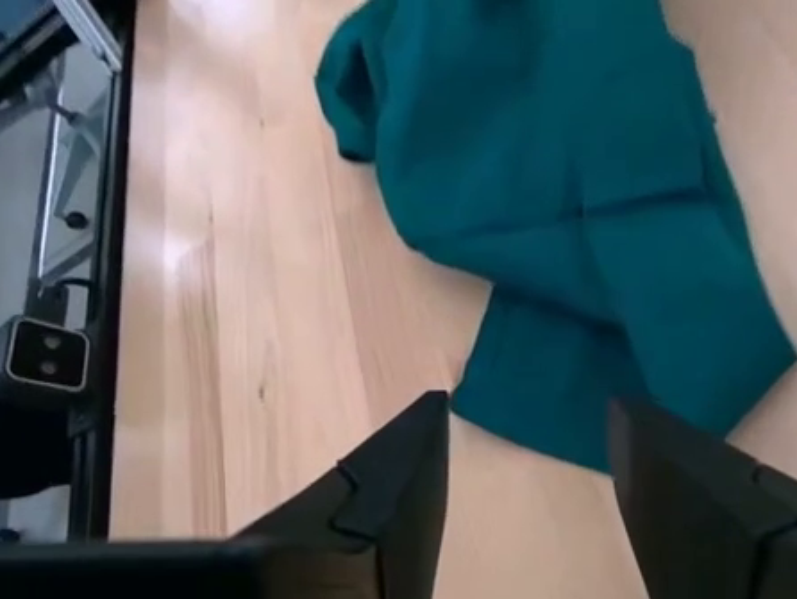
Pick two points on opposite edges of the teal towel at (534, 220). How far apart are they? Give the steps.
Physical size ≈ 12.8 cm
Opposite edges: (432, 256), (721, 157)
Size in the image = sqrt((721 - 432)^2 + (256 - 157)^2) = 305 px
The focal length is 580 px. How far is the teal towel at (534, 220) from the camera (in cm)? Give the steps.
Distance from the camera = focal length * physical size / size in the image = 580 * 12.8 / 305 = 24.3 cm
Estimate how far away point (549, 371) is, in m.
0.243
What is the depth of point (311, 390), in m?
0.299
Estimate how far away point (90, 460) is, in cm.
35.8
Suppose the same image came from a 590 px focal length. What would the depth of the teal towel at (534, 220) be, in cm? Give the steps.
Distance from the camera = focal length * physical size / size in the image = 590 * 12.8 / 305 = 24.8 cm
